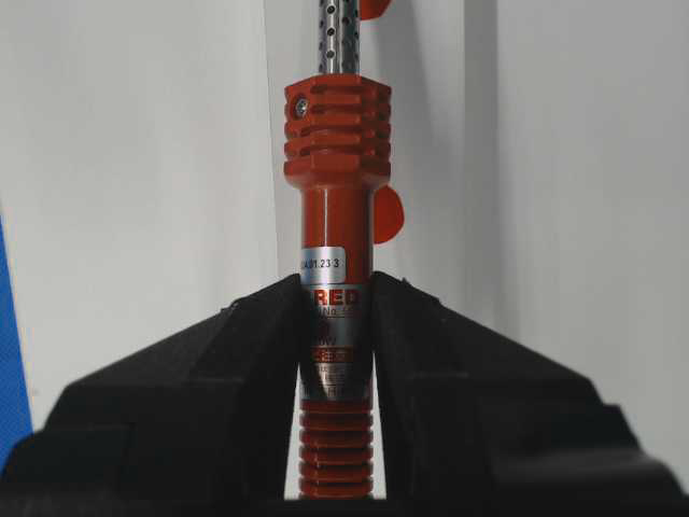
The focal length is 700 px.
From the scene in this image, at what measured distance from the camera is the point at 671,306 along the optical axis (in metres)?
0.233

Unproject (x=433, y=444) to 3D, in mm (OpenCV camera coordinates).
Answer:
(10, 19, 76)

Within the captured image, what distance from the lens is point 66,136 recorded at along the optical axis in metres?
0.217

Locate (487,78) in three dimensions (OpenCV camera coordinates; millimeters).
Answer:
(46, -60, 219)

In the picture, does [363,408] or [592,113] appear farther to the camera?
[592,113]

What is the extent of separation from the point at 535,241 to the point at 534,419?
0.158 m

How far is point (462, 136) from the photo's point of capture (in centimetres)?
20.9

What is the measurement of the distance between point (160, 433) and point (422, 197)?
0.142 meters

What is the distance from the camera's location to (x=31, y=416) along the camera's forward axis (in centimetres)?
22.9

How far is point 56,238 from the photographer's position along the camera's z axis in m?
0.221

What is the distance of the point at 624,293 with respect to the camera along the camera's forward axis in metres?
0.231

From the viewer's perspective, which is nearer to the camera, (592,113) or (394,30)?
(394,30)

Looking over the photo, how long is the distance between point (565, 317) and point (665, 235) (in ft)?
0.138

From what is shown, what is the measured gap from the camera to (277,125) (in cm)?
21.2

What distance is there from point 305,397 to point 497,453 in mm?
85

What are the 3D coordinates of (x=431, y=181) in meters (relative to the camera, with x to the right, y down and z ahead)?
(0.027, -0.026, 0.205)

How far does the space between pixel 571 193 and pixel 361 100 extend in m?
0.102

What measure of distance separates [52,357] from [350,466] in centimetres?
12.3

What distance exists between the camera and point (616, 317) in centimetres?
23.2

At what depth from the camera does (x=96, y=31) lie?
0.697 ft

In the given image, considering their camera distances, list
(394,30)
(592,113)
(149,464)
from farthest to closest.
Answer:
(592,113), (394,30), (149,464)

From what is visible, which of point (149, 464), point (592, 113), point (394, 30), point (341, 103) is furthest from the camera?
point (592, 113)

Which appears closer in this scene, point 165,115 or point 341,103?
point 341,103
